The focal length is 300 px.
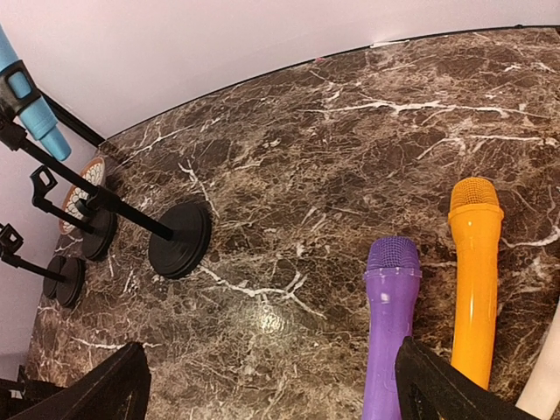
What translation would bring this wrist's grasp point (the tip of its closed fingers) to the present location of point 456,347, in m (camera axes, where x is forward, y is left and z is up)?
(0.086, -0.137, -0.050)

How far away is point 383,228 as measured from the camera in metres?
0.277

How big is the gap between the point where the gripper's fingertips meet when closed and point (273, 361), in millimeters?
199

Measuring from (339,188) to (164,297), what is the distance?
0.877 feet

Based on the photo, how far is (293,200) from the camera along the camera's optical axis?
34.6 cm

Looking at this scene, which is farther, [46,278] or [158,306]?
[46,278]

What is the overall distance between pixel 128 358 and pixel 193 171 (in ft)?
1.349

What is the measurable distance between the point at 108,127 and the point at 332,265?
2.575ft

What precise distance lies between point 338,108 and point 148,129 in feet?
1.517

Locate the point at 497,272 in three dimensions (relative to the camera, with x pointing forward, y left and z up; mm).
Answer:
(184, -175, -48)

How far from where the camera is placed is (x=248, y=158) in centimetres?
41.7

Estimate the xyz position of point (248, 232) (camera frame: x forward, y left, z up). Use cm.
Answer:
(35.8, 2.7, -2.6)

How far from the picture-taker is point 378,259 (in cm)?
22.2

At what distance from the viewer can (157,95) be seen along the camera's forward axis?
632 mm

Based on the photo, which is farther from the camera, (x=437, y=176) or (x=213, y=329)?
(x=213, y=329)

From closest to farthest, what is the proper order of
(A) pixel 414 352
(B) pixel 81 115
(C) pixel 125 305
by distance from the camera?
1. (A) pixel 414 352
2. (C) pixel 125 305
3. (B) pixel 81 115

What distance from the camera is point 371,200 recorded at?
297 millimetres

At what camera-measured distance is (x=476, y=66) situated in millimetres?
297

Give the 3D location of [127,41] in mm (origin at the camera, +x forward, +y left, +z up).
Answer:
(491, 291, 341)

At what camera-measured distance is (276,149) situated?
15.67 inches

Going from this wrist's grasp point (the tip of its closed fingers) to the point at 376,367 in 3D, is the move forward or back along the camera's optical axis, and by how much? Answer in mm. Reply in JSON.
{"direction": "forward", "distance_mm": 102}

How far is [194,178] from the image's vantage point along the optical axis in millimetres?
458

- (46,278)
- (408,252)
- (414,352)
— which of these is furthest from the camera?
(46,278)

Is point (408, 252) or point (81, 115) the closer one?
point (408, 252)

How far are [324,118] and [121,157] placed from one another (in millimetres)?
511

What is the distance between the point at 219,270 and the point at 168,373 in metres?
0.148

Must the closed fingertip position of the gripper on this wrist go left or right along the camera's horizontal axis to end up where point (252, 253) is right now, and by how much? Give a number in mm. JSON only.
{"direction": "left", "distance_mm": 23}
